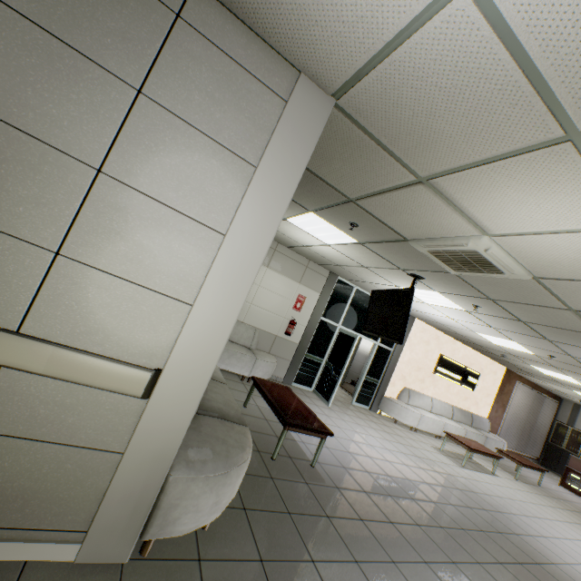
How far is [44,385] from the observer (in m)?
1.56

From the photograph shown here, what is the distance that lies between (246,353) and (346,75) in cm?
551

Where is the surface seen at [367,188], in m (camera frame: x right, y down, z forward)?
(0.78, -1.04, 2.95)

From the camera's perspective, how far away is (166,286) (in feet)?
5.73

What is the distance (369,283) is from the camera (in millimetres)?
7418

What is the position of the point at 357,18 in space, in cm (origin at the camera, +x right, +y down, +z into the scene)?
(33, -135, 144)

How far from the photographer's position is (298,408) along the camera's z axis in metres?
4.46

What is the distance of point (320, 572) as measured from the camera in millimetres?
2357

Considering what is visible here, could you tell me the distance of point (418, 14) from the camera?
52.0 inches

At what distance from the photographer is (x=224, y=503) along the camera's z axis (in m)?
2.21

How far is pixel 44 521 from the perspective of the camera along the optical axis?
1.63m

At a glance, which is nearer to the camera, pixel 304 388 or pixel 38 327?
pixel 38 327

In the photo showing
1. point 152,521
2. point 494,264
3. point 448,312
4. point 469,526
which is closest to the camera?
point 152,521

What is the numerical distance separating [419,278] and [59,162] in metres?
5.01

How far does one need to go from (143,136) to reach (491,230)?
293 centimetres

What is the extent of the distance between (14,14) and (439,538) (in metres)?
5.85

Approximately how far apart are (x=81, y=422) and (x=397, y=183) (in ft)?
9.64

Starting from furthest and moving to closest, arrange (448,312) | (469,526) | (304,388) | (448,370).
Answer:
(448,370) → (304,388) → (448,312) → (469,526)

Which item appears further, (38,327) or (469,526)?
(469,526)

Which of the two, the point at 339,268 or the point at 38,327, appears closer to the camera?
the point at 38,327

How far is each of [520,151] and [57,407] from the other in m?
3.08

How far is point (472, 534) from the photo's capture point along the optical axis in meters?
4.11

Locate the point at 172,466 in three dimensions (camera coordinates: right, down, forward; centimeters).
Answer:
(-78, 116, 192)
